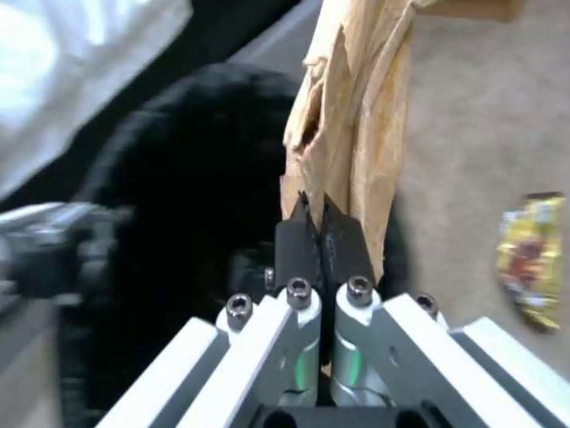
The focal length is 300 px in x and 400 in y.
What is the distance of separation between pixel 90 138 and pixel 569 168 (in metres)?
0.899

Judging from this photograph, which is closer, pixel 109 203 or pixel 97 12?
pixel 109 203

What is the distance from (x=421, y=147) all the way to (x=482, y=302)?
0.306m

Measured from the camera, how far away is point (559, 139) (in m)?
0.602

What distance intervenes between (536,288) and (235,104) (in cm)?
49.3

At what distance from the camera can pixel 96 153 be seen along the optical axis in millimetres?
564

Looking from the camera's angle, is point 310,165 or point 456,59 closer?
point 310,165

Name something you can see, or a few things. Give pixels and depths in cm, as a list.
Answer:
- scrap (349,116): 14.1 cm
- wrapper (532,260): 47.3 cm

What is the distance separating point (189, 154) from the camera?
28.2 centimetres

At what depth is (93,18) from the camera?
0.461 metres

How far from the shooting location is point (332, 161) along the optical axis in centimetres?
13.7

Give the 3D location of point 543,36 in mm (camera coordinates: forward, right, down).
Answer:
(785, 686, -354)

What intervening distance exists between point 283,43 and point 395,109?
69.5 cm

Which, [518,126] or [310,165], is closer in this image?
[310,165]

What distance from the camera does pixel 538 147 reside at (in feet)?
1.980

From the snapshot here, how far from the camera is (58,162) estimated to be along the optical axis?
507mm

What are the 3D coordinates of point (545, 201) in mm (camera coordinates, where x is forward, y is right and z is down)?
(513, 453, -17)

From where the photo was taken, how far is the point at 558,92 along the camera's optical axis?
669 mm
